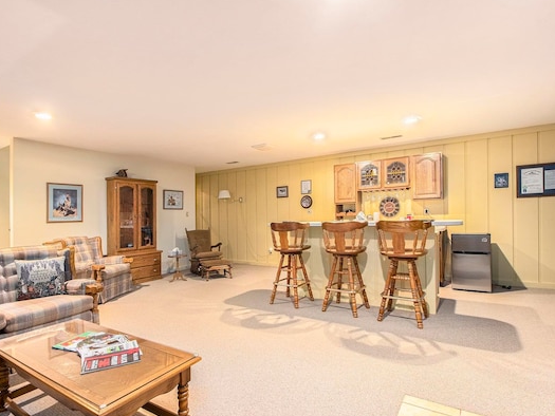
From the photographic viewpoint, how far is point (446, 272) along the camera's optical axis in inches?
213

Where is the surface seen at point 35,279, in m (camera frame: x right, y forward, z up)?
(-2.26, 2.96, -0.66)

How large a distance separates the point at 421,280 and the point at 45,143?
5.77 meters

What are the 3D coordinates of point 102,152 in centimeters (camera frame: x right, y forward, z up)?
(-319, 573, 101)

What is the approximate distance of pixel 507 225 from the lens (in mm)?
4948

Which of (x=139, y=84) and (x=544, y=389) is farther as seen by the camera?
(x=139, y=84)

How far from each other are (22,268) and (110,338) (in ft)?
5.67

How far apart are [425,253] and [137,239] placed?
4810 mm

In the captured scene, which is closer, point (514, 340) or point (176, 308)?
point (514, 340)

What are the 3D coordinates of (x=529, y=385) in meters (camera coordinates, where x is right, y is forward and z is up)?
(1.66, 2.17, -1.17)

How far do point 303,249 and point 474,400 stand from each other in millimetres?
2283

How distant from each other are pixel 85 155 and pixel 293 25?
16.1ft

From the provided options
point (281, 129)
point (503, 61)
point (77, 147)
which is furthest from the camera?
point (77, 147)

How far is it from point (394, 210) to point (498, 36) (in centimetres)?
384

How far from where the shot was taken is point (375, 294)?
13.0ft

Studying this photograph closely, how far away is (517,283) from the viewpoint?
16.1ft

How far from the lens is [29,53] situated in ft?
7.39

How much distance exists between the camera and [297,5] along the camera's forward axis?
182 centimetres

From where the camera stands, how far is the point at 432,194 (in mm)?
5240

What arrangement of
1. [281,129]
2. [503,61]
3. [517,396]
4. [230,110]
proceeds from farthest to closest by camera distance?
[281,129] → [230,110] → [503,61] → [517,396]

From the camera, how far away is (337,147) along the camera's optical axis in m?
5.88

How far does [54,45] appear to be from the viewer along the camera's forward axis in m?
2.17

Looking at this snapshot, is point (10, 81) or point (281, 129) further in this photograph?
point (281, 129)
